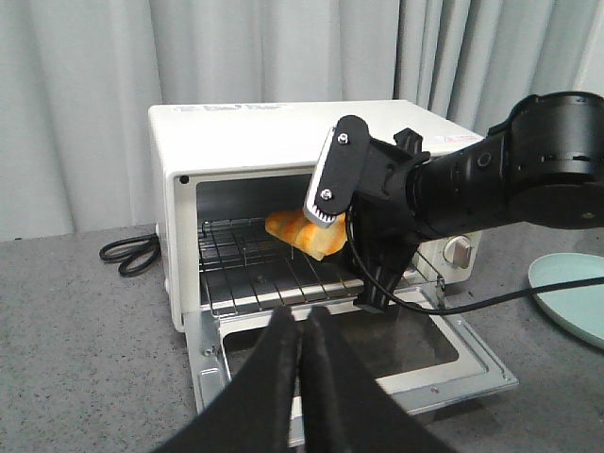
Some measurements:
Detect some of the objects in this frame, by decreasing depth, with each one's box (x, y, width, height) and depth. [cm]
- black coiled cable: [99, 233, 61, 44]; 61.5 cm
- light green plate: [528, 253, 76, 96]; 58.3 cm
- white toaster oven: [149, 100, 368, 313]; 40.7 cm

